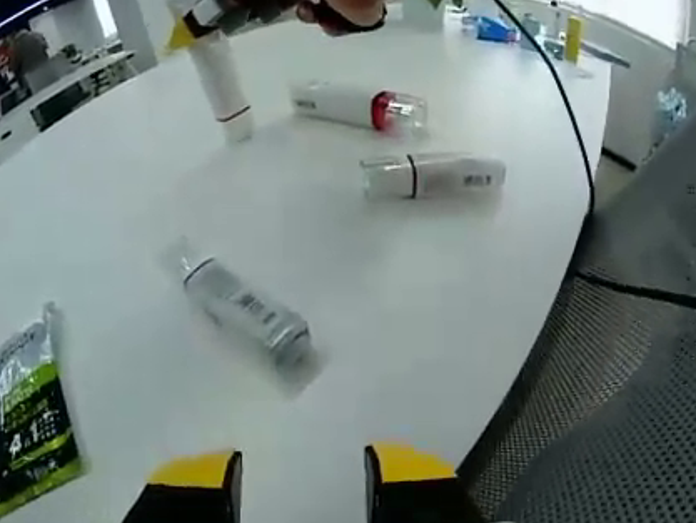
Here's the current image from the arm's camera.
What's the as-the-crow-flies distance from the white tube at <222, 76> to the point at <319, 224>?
20.2 cm
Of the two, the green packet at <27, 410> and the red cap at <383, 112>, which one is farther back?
the red cap
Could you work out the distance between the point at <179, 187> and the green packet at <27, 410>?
25.1 cm
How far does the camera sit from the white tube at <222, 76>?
31.4 cm
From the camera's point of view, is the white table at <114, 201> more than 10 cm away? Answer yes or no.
yes
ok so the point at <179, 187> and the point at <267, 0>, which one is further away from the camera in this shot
the point at <179, 187>
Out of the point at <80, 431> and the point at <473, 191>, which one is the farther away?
the point at <473, 191>
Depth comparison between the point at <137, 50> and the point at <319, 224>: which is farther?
the point at <137, 50>
